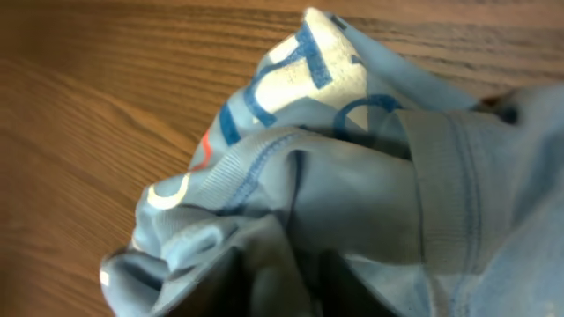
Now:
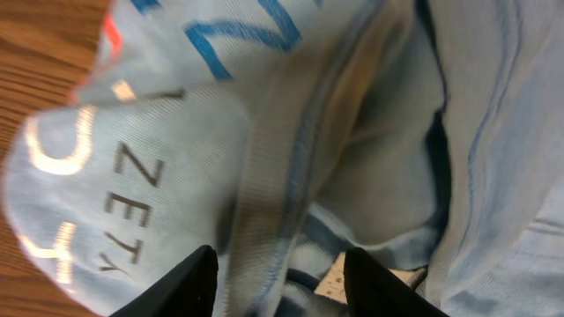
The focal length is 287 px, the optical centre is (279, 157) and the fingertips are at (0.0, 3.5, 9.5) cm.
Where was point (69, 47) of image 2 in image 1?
[174, 133]
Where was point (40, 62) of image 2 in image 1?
[152, 139]
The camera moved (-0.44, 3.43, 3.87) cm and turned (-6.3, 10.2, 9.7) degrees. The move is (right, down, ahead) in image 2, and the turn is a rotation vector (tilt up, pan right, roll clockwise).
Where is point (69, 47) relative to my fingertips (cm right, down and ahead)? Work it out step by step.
Match in image 1: (174, 133)
Lens distortion: small
Corrected for the turn = (174, 133) rotated by (6.3, -10.2, -9.7) degrees = (104, 122)
Parallax in y = 122 − 47 = 75 px
Pixels from centre = 122 − 157 = -35 px
Depth = (focal length × move down − pixels from centre × move ahead) ÷ parallax = (287 × 3.43 − (-35) × 3.87) ÷ 75 = (984.41 − (-135.45)) ÷ 75 = 1119.86 ÷ 75 = 14.9 cm
Right of the camera ≈ -11.1 cm
Down from the camera ≈ -5.8 cm
Offset = (right, down, depth) − fingertips = (-11.1, -5.8, 14.9) − (0.0, 3.5, 9.5) = (-11.1, -9.3, 5.4) cm
If I closed now, would that point be between the fingertips? no
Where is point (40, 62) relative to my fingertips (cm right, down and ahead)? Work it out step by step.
Match in image 1: (152, 139)
Lens distortion: small
Corrected for the turn = (152, 139) rotated by (6.3, -10.2, -9.7) degrees = (79, 132)
Parallax in y = 132 − 62 = 70 px
Pixels from centre = 132 − 157 = -25 px
Depth = (focal length × move down − pixels from centre × move ahead) ÷ parallax = (287 × 3.43 − (-25) × 3.87) ÷ 70 = (984.41 − (-96.75)) ÷ 70 = 1081.16 ÷ 70 = 15.4 cm
Right of the camera ≈ -13.0 cm
Down from the camera ≈ -5.1 cm
Offset = (right, down, depth) − fingertips = (-13.0, -5.1, 15.4) − (0.0, 3.5, 9.5) = (-13.0, -8.6, 5.9) cm
If I closed now, would that point be between the fingertips? no
